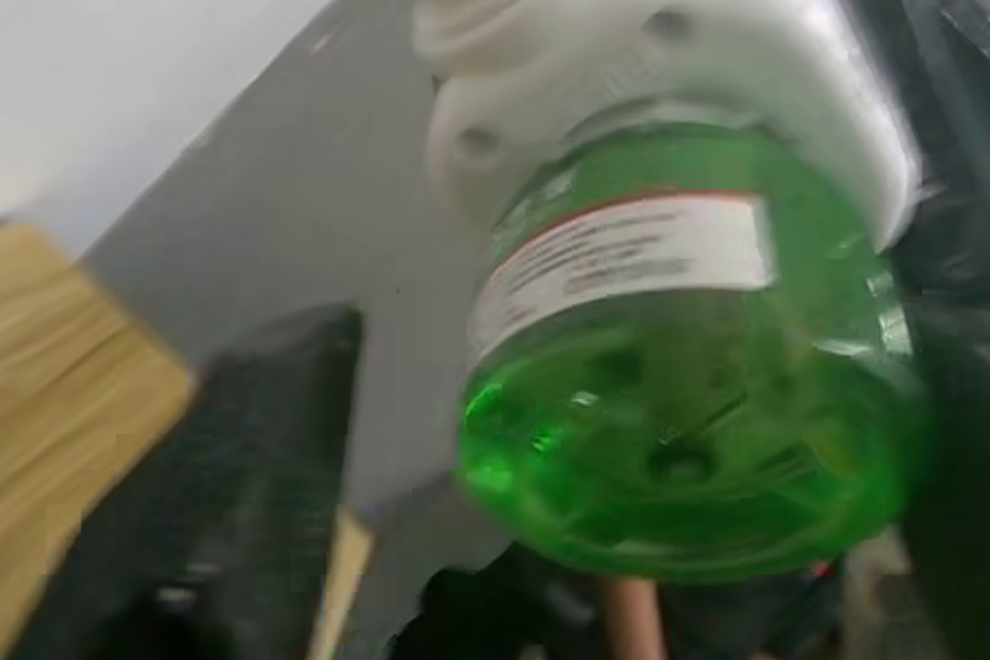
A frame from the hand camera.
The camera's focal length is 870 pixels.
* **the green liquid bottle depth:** 7.8 cm
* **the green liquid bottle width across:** 4.1 cm
